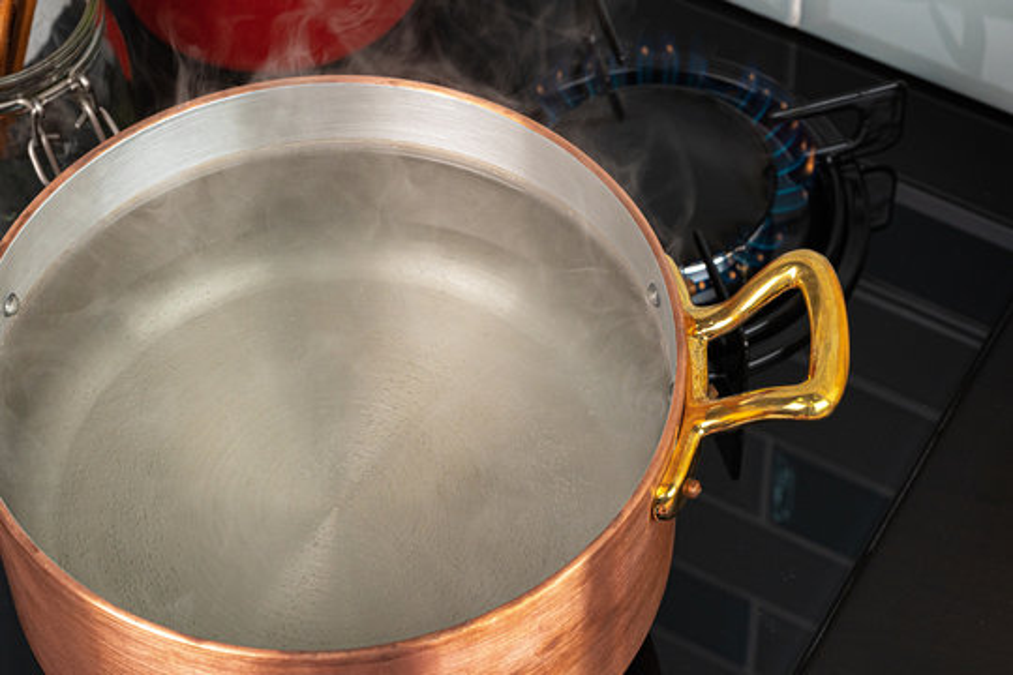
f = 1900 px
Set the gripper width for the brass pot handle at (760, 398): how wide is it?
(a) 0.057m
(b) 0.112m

b

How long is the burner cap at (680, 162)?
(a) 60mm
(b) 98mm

b

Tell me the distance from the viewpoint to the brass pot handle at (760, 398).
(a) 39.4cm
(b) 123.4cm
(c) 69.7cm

c

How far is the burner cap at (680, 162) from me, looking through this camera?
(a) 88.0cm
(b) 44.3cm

a

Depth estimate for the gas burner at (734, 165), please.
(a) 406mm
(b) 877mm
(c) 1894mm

b

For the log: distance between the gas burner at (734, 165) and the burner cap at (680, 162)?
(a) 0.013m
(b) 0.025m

b

